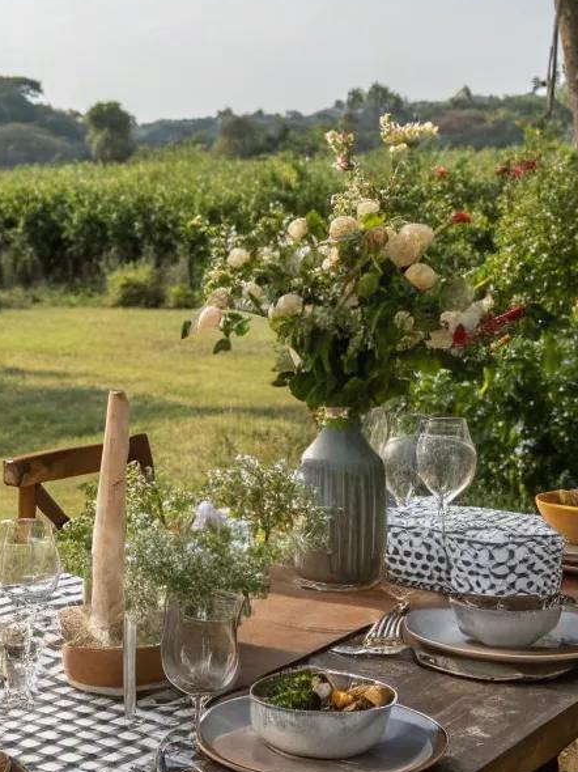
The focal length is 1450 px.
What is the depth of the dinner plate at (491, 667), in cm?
197.9
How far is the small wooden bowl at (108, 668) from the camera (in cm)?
187.4
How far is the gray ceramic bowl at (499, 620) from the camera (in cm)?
201.0
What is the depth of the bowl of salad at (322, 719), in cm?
162.1
